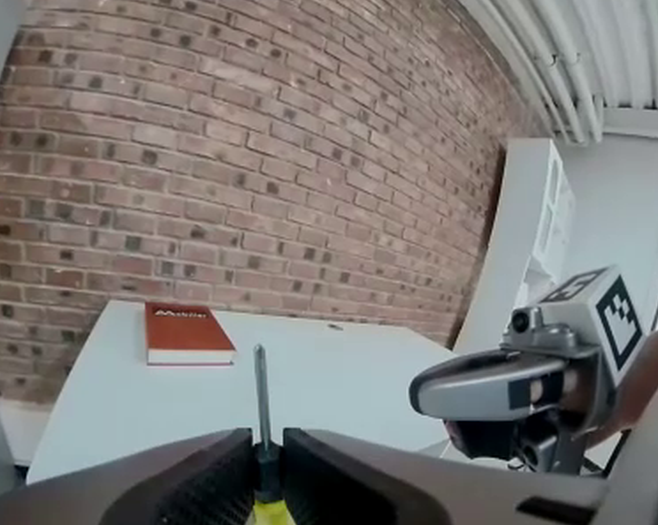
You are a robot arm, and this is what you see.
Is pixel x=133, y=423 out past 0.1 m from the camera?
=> Yes
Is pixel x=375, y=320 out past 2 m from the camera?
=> No
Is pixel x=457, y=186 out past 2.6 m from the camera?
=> No
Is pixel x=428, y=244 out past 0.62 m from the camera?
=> Yes
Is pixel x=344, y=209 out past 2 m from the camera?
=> No
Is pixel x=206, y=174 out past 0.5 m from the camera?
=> Yes
